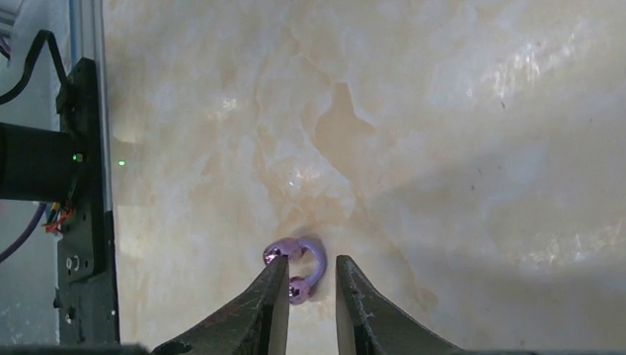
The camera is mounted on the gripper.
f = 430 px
<question>Determine whether the point at column 202, row 154 is located at a distance greater than 540 mm from the camera.
A) No
B) Yes</question>
<answer>A</answer>
<question>Of the point at column 72, row 338 and the point at column 234, row 207, which has the smaller depth?
A) the point at column 72, row 338
B) the point at column 234, row 207</question>
<answer>B</answer>
<question>Does the point at column 209, row 325 appear deeper in the image than the point at column 162, row 187?
A) No
B) Yes</question>
<answer>A</answer>
